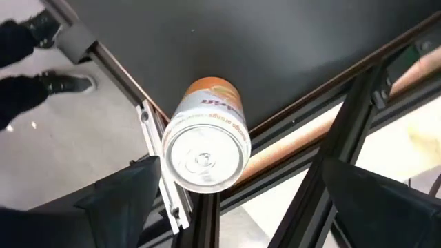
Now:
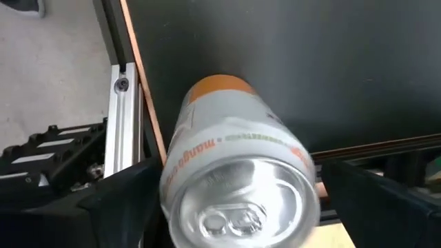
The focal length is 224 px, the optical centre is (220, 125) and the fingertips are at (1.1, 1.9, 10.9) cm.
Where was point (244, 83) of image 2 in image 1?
[214, 78]
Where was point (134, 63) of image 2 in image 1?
[146, 99]
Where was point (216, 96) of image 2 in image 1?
[185, 99]
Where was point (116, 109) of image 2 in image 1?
[147, 133]
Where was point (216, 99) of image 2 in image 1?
[182, 103]
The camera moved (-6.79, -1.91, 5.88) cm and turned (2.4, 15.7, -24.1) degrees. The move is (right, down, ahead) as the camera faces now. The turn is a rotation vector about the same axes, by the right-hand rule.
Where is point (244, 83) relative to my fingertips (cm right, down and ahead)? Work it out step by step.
Same point in image 1: (214, 78)
Lens distortion: small
With the camera's turn undone = (214, 78) rotated by (-2.4, -15.7, 24.1) degrees = (171, 75)
Disparity in x = 171 - 244 = -73 px
Pixels from centre = 171 - 220 = -49 px
Depth = (focal length × move right - pixels from centre × move ahead) / disparity = (224 × (-6.79) - (-49) × 5.88) / (-73) = (-1520.96 - (-288.12)) / (-73) = -1232.84 / (-73) = 16.9 cm
Right of the camera = (x - centre x) × depth / focal length = (244 - 220) × 16.9 / 224 = 1.8 cm
Down from the camera = (y - centre y) × depth / focal length = (83 - 125) × 16.9 / 224 = -3.2 cm
From the fingertips = (right, down, depth) - fingertips = (1.8, -3.2, 16.9) - (1.1, 1.9, 10.9) = (0.7, -5.1, 6.0) cm
If I closed now, would that point be between the fingertips? no
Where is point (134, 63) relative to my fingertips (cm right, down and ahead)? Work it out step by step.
Same point in image 1: (146, 99)
Lens distortion: small
With the camera's turn undone = (146, 99) rotated by (-2.4, -15.7, 24.1) degrees = (90, 60)
Disparity in x = 90 - 134 = -44 px
Pixels from centre = 90 - 220 = -130 px
Depth = (focal length × move right - pixels from centre × move ahead) / disparity = (224 × (-6.79) - (-130) × 5.88) / (-44) = (-1520.96 - (-764.4)) / (-44) = -756.56 / (-44) = 17.2 cm
Right of the camera ≈ -6.7 cm
Down from the camera ≈ -4.9 cm
From the fingertips = (right, down, depth) - fingertips = (-6.7, -4.9, 17.2) - (1.1, 1.9, 10.9) = (-7.8, -6.8, 6.3) cm
If I closed now, would that point be between the fingertips? no
